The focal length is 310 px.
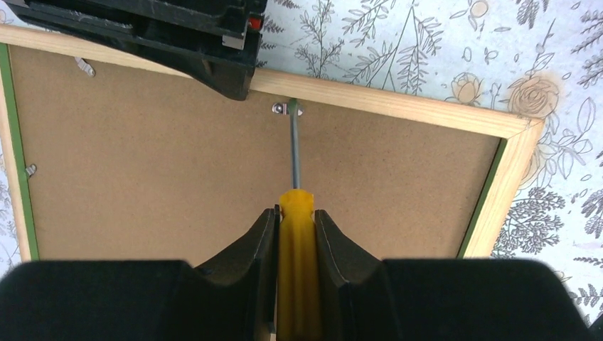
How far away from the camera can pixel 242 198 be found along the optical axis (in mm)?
248

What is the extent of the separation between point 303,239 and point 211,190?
6.02 inches

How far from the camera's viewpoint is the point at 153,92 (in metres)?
0.243

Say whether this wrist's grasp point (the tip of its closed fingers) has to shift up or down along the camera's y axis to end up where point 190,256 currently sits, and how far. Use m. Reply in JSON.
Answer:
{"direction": "down", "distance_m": 0.057}

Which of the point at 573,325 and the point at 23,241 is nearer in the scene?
the point at 573,325

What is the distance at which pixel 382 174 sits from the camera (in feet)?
0.701

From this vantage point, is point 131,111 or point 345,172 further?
point 131,111

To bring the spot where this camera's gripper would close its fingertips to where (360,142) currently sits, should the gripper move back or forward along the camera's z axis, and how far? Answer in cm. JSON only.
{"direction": "forward", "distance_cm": 6.2}

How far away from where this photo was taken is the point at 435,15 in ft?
0.620

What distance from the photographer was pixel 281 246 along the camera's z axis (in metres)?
0.122

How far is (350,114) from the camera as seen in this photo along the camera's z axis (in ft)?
0.682

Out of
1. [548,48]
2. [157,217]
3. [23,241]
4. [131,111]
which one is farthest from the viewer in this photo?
[23,241]

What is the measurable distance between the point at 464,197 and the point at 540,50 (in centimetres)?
9.8

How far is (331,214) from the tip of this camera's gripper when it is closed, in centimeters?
8.7

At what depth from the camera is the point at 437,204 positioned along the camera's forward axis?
210mm

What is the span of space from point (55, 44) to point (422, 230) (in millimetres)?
323

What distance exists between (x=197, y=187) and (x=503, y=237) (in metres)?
0.238

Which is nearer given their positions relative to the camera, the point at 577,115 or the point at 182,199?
the point at 577,115

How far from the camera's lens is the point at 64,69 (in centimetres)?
26.1

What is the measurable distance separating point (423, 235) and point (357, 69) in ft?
0.413

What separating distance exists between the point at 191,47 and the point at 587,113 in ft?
0.746

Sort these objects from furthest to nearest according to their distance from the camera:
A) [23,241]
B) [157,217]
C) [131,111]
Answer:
1. [23,241]
2. [157,217]
3. [131,111]

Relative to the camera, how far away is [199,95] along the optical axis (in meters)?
0.234

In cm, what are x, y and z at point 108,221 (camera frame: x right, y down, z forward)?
(-19.0, 4.7, 29.7)

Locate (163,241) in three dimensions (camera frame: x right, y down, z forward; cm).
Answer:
(-13.0, 6.3, 28.4)

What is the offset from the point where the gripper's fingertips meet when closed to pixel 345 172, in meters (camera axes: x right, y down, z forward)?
(0.033, -0.020, 0.071)

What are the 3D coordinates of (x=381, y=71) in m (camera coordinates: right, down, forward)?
(0.053, -0.069, 0.206)
